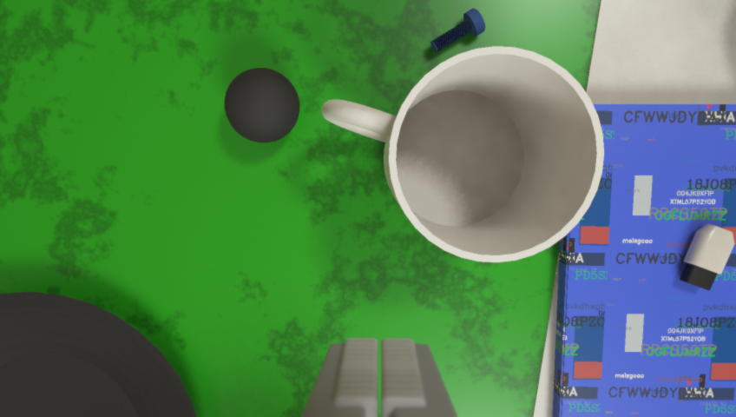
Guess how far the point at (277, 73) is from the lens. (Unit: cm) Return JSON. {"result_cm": 26.3}
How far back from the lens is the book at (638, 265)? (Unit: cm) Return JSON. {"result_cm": 28.7}
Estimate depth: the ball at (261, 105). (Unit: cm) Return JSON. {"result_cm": 25.2}
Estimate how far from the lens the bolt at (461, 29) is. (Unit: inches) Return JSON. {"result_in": 10.9}
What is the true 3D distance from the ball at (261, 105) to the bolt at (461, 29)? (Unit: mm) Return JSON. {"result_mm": 126}
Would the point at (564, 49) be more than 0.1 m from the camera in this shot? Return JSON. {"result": true}
